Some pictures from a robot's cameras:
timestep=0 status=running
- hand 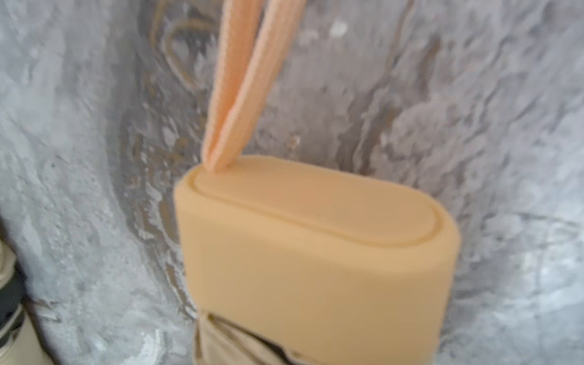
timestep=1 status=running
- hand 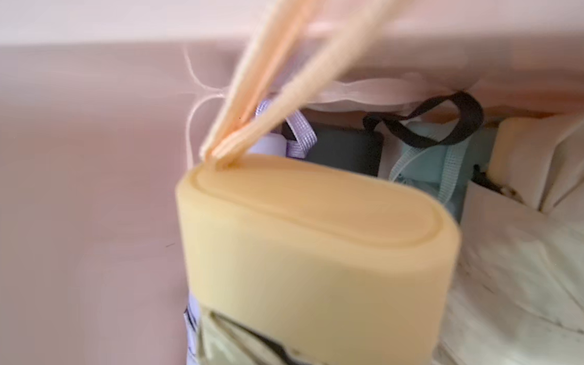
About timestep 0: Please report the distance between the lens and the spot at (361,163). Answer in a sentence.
I'd say 8 cm.
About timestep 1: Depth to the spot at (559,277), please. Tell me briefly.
About 10 cm from the camera.
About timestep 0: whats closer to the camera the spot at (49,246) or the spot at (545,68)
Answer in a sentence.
The closer one is the spot at (545,68).
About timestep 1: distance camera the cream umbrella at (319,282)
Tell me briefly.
Maybe 5 cm.
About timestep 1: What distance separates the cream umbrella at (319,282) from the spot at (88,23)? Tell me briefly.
roughly 6 cm
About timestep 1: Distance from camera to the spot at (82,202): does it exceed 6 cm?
yep
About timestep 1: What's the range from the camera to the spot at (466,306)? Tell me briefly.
Approximately 12 cm.
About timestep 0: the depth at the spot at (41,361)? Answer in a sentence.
That's 17 cm.
